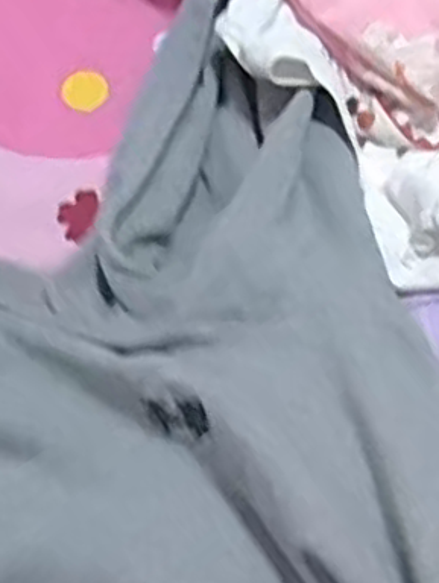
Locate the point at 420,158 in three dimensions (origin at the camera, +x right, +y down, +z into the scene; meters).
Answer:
(0.165, -0.109, 0.791)

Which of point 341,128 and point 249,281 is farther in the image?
point 341,128

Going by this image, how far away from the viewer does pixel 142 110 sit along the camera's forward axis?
79.0 cm

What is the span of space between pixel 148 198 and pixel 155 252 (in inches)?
1.74

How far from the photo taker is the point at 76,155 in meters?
0.839

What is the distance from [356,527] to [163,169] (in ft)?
1.139

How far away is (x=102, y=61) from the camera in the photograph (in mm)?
876

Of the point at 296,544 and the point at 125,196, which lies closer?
the point at 296,544

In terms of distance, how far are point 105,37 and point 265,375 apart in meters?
0.410

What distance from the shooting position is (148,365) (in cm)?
64.7

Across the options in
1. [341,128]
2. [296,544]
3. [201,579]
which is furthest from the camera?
[341,128]

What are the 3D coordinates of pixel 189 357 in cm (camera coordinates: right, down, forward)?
(-1.9, 4.2, 64.4)

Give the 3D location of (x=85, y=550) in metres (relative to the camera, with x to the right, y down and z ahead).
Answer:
(-0.083, 0.162, 0.647)

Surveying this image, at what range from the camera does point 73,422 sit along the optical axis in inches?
27.10

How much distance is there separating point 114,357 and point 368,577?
243 mm

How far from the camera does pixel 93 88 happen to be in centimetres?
85.9

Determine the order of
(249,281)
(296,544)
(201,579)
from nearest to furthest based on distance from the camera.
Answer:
(296,544) < (201,579) < (249,281)

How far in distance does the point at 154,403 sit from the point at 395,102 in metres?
0.326

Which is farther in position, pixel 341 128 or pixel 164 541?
pixel 341 128

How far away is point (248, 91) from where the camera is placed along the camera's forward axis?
787 mm

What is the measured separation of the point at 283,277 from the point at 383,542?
0.652 ft

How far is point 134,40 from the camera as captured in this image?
88.3cm

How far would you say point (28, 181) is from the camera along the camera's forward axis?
32.02 inches
